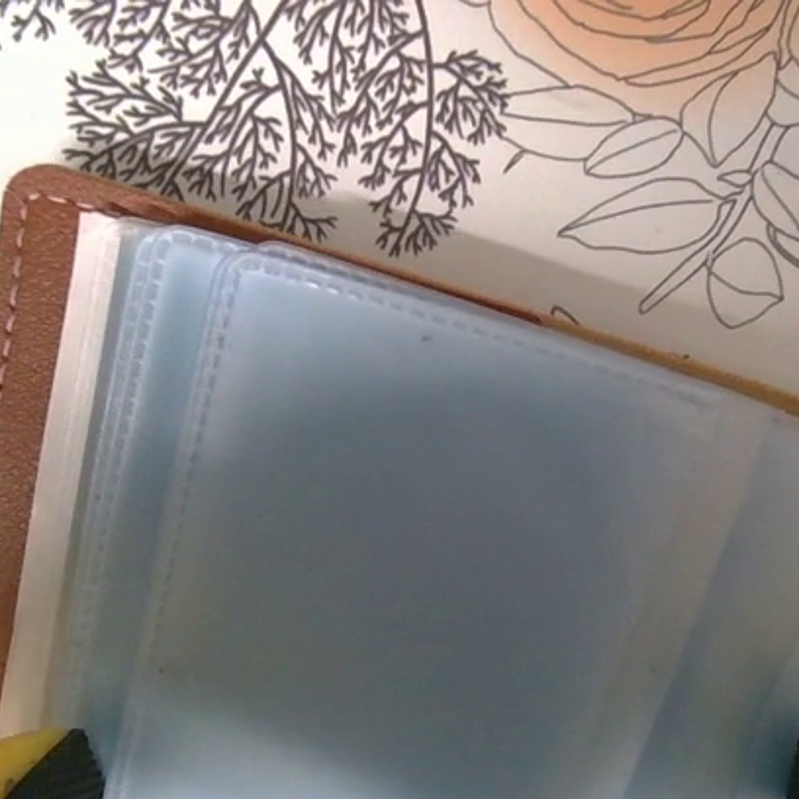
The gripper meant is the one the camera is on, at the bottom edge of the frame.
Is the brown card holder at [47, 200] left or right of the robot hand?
left
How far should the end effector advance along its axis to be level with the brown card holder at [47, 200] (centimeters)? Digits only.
2.0
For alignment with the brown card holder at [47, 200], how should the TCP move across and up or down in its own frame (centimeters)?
left by 4.5, then up by 6.3
